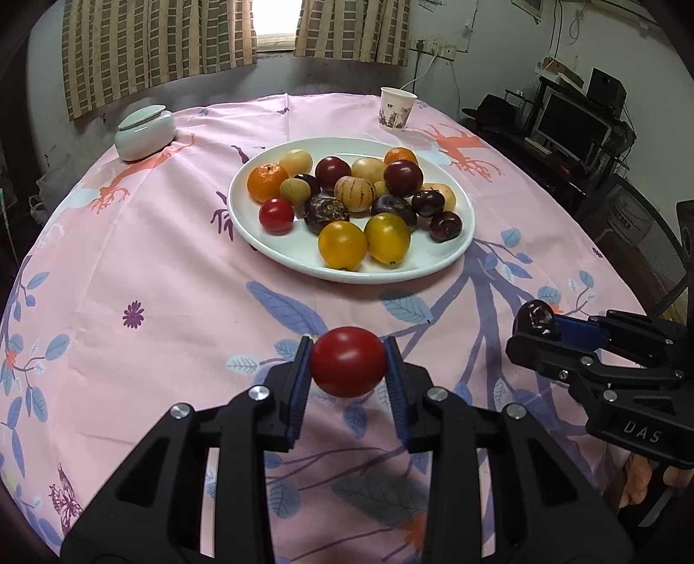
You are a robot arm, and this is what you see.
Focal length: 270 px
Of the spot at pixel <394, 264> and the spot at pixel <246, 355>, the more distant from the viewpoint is the spot at pixel <394, 264>.
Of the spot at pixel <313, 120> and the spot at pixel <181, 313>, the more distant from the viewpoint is the spot at pixel <313, 120>.
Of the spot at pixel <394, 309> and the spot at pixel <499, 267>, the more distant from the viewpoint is the spot at pixel <499, 267>.
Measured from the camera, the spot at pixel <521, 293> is 22.4cm away.
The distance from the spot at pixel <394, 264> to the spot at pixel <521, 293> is 13.8cm.
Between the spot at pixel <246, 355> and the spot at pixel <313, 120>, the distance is 47.0cm.
